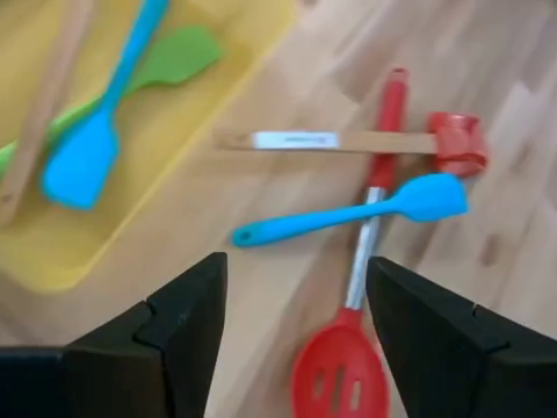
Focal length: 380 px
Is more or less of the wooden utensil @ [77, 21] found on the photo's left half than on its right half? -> More.
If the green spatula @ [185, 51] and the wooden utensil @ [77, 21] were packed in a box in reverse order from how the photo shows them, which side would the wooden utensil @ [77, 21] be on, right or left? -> Right.
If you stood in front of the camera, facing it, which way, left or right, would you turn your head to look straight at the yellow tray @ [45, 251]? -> Right.
